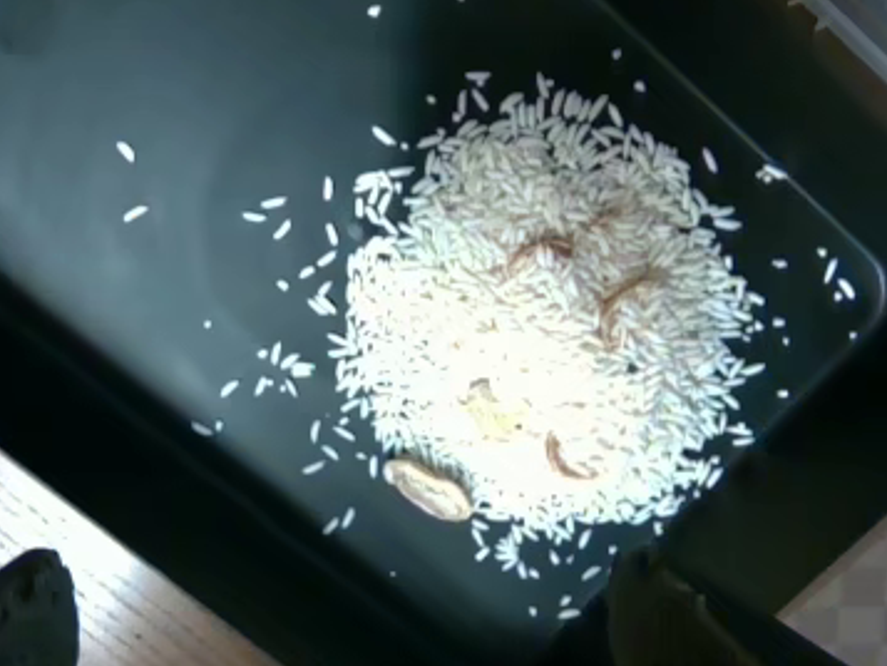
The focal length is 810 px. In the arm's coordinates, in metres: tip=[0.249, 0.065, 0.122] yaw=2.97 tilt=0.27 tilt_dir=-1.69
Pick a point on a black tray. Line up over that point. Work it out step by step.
Black tray: pixel (145, 18)
Where the gripper would land: (340, 337)
Error right in the picture ≈ -0.051 m
Error up in the picture ≈ 0.084 m
Picture right, in the arm's axes = (cos(yaw), sin(yaw)) = (cos(2.97), sin(2.97)) = (-0.985, 0.171)
Picture up, in the arm's axes = (-sin(yaw), cos(yaw)) = (-0.171, -0.985)
Move = error right × picture right + error up × picture up = -0.051 × (-0.985, 0.171) + 0.084 × (-0.171, -0.985) = (0.036, -0.091) m
New position = tip + move = (0.249, 0.065) + (0.036, -0.091) = (0.285, -0.026) m
Length of the move = √(0.036² + (-0.091)²) = 0.098 m
Already lined up (within 0.02 m)? 0.098 ≥ 0.02, so no
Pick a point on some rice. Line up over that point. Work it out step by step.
Rice: pixel (547, 299)
Where the gripper would land: (340, 337)
Error right in the picture ≈ 0.054 m
Error up in the picture ≈ 0.012 m
Picture right, in the arm's axes = (cos(yaw), sin(yaw)) = (cos(2.97), sin(2.97)) = (-0.985, 0.171)
Picture up, in the arm's axes = (-sin(yaw), cos(yaw)) = (-0.171, -0.985)
Move = error right × picture right + error up × picture up = 0.054 × (-0.985, 0.171) + 0.012 × (-0.171, -0.985) = (-0.055, -0.003) m
New position = tip + move = (0.249, 0.065) + (-0.055, -0.003) = (0.194, 0.062) m
Length of the move = √((-0.055)² + (-0.003)²) = 0.055 m
Already lined up (within 0.02 m)? 0.055 ≥ 0.02, so no
